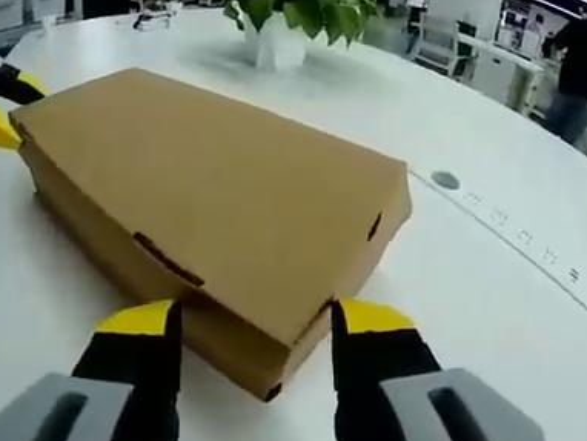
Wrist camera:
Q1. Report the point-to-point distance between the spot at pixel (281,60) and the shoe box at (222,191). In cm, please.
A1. 56.5

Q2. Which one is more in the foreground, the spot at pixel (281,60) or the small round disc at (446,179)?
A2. small round disc at (446,179)

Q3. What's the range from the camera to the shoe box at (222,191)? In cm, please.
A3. 15.5

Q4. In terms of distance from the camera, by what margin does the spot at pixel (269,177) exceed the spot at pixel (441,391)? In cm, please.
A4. 10.5

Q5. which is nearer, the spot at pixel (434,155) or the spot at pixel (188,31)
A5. spot at pixel (434,155)

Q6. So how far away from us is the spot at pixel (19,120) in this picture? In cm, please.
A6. 18.4

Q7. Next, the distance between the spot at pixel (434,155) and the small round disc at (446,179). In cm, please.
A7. 5.8

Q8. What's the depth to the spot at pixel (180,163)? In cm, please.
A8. 16.8

